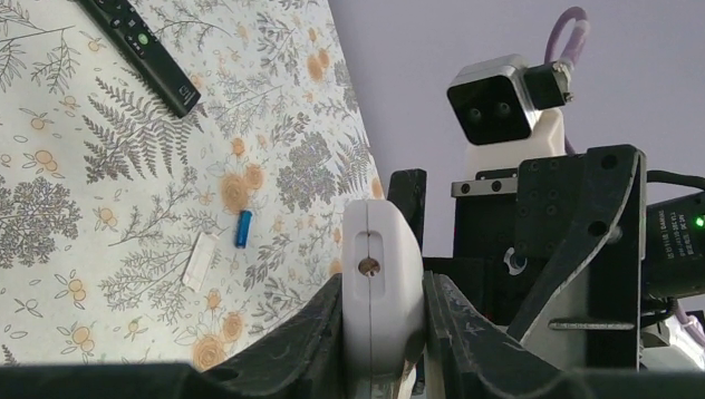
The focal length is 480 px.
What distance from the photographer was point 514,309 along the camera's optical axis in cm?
24.5

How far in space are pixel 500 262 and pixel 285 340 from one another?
0.19 metres

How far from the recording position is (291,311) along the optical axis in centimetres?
59.1

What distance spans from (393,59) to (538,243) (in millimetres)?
652

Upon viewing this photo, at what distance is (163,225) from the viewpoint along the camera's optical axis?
44.9 centimetres

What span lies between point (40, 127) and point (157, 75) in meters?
0.12

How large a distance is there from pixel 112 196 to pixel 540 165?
34.0 centimetres

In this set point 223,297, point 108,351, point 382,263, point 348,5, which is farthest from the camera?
point 348,5

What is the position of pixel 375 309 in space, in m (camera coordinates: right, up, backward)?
(0.005, -0.025, -0.109)

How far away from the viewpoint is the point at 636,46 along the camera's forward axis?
66.8 cm

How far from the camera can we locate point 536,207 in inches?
9.04

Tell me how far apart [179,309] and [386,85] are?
0.54m

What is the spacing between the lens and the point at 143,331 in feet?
1.35

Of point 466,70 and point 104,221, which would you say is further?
point 104,221

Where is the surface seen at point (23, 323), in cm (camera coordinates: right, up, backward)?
(-21.8, -8.4, -33.8)

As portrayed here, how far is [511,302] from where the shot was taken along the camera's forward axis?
24.7cm

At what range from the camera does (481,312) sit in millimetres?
243

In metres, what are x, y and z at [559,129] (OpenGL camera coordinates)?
(0.114, 0.038, -0.255)

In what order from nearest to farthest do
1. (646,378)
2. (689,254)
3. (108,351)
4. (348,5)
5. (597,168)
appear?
(646,378) → (597,168) → (689,254) → (108,351) → (348,5)

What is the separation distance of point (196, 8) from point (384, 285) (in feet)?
1.67

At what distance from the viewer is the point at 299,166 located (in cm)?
65.9

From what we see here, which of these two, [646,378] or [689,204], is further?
[689,204]
